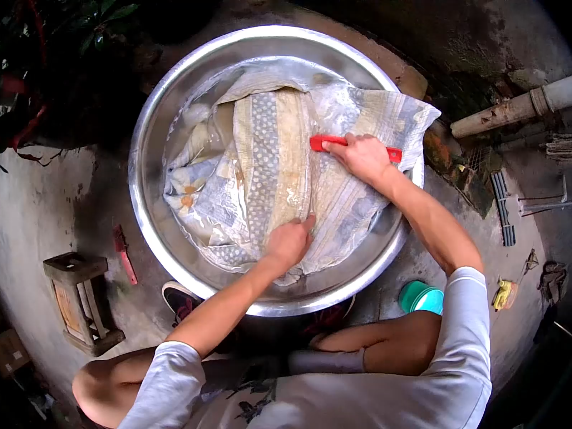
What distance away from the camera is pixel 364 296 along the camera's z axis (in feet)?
2.122

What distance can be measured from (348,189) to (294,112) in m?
0.214

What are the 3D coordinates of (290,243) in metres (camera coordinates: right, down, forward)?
(0.009, 0.053, 0.401)

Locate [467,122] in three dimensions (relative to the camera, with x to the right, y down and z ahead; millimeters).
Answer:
(746, -362, 601)

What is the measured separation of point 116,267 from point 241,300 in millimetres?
578

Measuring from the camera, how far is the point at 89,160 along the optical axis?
560 mm

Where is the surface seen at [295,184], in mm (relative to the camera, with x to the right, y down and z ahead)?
(22, -68, 499)

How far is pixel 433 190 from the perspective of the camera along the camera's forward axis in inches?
24.57

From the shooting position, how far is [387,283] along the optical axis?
2.086ft

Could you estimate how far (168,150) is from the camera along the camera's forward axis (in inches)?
18.85

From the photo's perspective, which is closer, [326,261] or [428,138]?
[326,261]

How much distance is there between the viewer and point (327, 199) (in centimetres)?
49.2

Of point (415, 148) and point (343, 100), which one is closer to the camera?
point (415, 148)

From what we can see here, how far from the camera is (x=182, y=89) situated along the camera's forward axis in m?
0.450

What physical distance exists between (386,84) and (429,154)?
0.343 m

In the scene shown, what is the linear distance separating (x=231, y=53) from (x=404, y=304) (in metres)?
0.886

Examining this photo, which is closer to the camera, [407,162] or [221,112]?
[407,162]

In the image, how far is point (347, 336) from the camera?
1.202ft

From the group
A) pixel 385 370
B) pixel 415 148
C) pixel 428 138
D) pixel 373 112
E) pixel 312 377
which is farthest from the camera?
pixel 428 138

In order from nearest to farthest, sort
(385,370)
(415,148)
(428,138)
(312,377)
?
1. (385,370)
2. (312,377)
3. (415,148)
4. (428,138)

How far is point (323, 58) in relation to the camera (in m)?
0.493

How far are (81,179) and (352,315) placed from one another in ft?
3.654

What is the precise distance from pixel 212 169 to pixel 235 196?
3.35 inches
